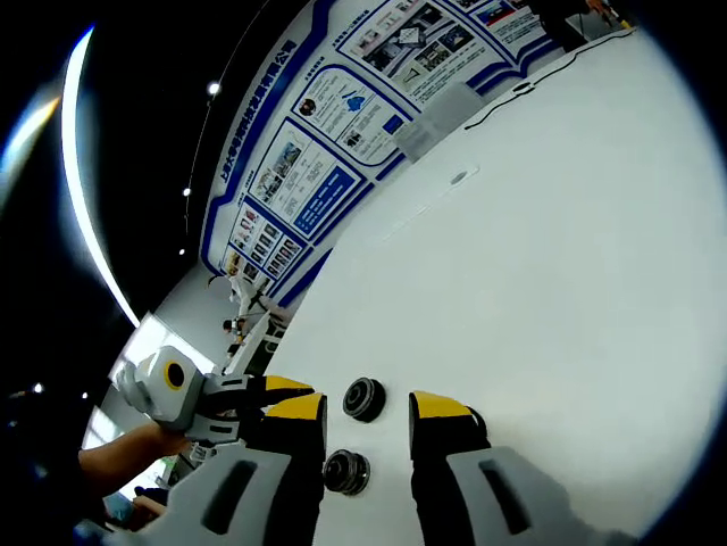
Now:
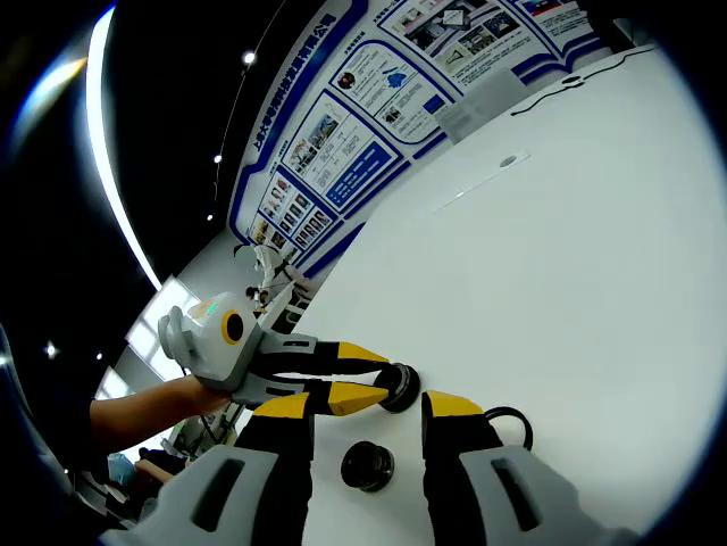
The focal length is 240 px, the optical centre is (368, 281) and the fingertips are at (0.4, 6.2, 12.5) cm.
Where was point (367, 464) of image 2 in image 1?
[345, 470]
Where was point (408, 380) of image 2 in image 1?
[373, 392]
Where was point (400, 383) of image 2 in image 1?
[366, 395]
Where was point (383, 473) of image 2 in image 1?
[360, 477]
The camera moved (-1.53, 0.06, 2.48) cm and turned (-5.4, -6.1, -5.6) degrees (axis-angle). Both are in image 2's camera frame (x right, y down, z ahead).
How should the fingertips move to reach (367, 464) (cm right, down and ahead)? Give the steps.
Same point in image 1: (345, 470)
Lens distortion: too large to triangulate
Depth ≈ 13.7 cm
Right of the camera ≈ 0.0 cm
Down from the camera ≈ 13.3 cm
Offset = (right, down, depth) − fingertips = (0.0, 13.3, 13.7) − (0.4, 6.2, 12.5) = (-0.4, 7.1, 1.2) cm
Between the fingers? no
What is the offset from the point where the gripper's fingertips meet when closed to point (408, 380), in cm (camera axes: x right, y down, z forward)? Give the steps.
Same point in image 1: (373, 392)
Lens distortion: too large to triangulate
Depth ≈ 18.3 cm
Right of the camera ≈ 3.3 cm
Down from the camera ≈ 8.1 cm
Offset = (right, down, depth) − fingertips = (3.3, 8.1, 18.3) − (0.4, 6.2, 12.5) = (2.9, 1.9, 5.8) cm
Between the fingers? no
